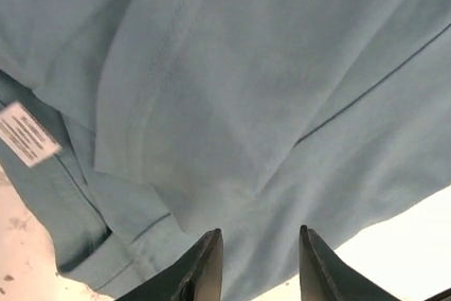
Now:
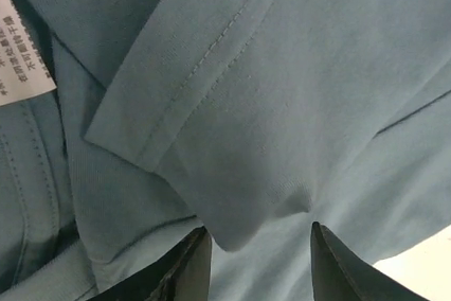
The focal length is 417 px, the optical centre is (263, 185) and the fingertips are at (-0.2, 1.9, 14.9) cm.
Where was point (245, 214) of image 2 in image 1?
[204, 208]
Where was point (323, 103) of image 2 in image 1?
[243, 119]
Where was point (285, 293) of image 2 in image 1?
[284, 255]
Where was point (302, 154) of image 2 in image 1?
[235, 160]
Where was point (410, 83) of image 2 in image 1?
[319, 87]
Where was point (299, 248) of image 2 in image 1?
[284, 220]
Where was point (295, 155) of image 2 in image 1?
[229, 162]
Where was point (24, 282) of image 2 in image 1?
[91, 256]
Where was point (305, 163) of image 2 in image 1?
[239, 166]
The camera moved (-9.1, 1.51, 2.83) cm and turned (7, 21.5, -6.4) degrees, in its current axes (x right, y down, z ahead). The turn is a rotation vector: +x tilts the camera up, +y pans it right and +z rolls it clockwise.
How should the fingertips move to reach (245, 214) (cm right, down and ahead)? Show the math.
Match in image 1: (204, 208)
Lens distortion: small
Without the rotation = (204, 208) rotated by (-7, -21.5, 6.4) degrees = (19, 250)
Disparity in x = 19 − 245 = -226 px
Pixels from centre = 19 − 263 = -244 px
Depth = (focal length × move right − pixels from centre × move ahead) ÷ disparity = (417 × (-9.1) − (-244) × 2.83) ÷ (-226) = (-3794.7 − (-690.52)) ÷ (-226) = -3104.18 ÷ (-226) = 13.7 cm
Right of the camera = (x − centre x) × depth ÷ focal length = (245 − 263) × 13.7 ÷ 417 = -0.6 cm
Down from the camera = (y − centre y) × depth ÷ focal length = (214 − 185) × 13.7 ÷ 417 = 1.0 cm
From the fingertips = (right, down, depth) − fingertips = (-0.6, 1.0, 13.7) − (-0.2, 1.9, 14.9) = (-0.4, -0.9, -1.2) cm
Would the fingertips close on that exact spot? maybe
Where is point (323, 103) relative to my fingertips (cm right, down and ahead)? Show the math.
Match in image 1: (243, 119)
Lens distortion: small
Without the rotation = (243, 119) rotated by (-7, -21.5, 6.4) degrees = (82, 156)
Disparity in x = 82 − 323 = -241 px
Pixels from centre = 82 − 263 = -181 px
Depth = (focal length × move right − pixels from centre × move ahead) ÷ disparity = (417 × (-9.1) − (-181) × 2.83) ÷ (-241) = (-3794.7 − (-512.23)) ÷ (-241) = -3282.47 ÷ (-241) = 13.6 cm
Right of the camera = (x − centre x) × depth ÷ focal length = (323 − 263) × 13.6 ÷ 417 = 2.0 cm
Down from the camera = (y − centre y) × depth ÷ focal length = (103 − 185) × 13.6 ÷ 417 = -2.7 cm
From the fingertips = (right, down, depth) − fingertips = (2.0, -2.7, 13.6) − (-0.2, 1.9, 14.9) = (2.2, -4.6, -1.3) cm
Would the fingertips close on that exact spot? no
